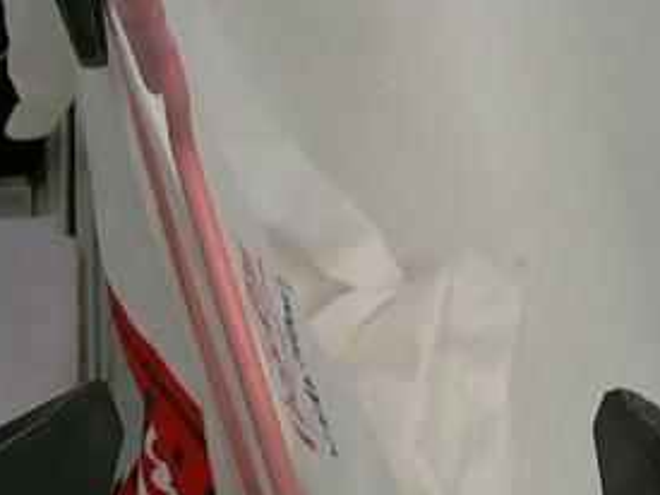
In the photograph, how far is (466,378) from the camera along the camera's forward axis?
0.511m

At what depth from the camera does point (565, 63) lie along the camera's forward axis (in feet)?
1.985

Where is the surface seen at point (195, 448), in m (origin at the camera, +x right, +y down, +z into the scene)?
(-0.047, 0.071, 0.331)

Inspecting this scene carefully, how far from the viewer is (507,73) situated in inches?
23.55

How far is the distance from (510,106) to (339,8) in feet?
0.414

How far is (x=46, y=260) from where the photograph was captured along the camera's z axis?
0.523 metres

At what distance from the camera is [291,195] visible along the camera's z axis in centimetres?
53.8

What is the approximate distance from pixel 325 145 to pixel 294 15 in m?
0.095

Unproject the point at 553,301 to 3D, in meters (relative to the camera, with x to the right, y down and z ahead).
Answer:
(0.129, 0.031, 0.534)

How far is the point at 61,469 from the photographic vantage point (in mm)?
121

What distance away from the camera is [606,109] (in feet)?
1.942

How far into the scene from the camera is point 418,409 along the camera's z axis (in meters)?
0.500

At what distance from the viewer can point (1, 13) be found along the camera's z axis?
0.524 meters

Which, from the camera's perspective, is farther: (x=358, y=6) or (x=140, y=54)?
(x=358, y=6)

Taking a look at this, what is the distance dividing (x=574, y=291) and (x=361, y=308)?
0.412 feet

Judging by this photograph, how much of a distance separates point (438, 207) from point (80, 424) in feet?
1.437

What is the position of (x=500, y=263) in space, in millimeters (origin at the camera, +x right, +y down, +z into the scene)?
(99, 9, 542)

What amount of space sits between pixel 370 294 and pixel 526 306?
9.0 cm

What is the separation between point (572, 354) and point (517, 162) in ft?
0.410
